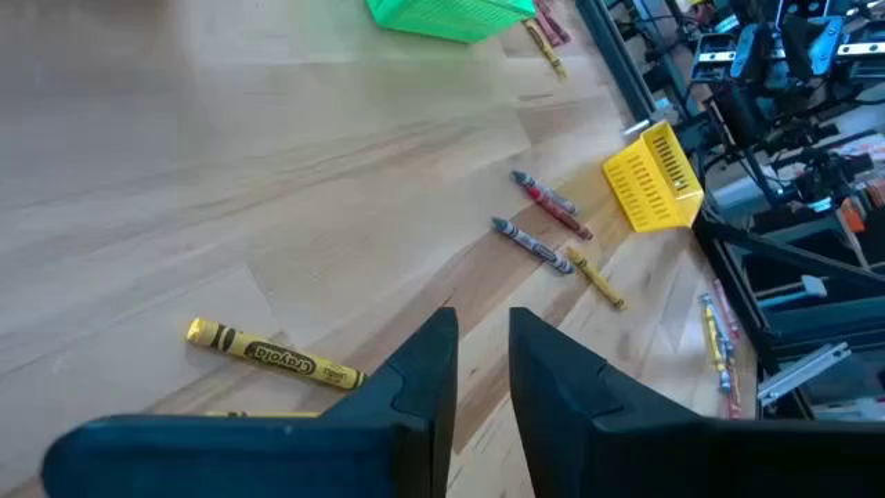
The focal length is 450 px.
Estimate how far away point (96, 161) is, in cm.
16.3
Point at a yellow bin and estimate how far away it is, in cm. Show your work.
Location: (650, 173)
Edge pixels: (634, 143), (677, 225)
Span in pixels = √((677 − 634)² + (225 − 143)²) = 93 px
Actual span ≈ 10.0 cm
Depth = focal length × actual span / span in pixels = 450 × 10.0 / 93 = 48.4 cm
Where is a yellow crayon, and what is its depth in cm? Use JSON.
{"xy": [210, 334], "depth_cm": 16.5}
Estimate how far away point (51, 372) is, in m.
0.135
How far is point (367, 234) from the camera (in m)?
0.239
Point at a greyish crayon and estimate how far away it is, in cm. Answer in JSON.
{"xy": [505, 227], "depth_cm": 32.4}
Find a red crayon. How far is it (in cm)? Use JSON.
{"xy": [535, 194], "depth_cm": 37.4}
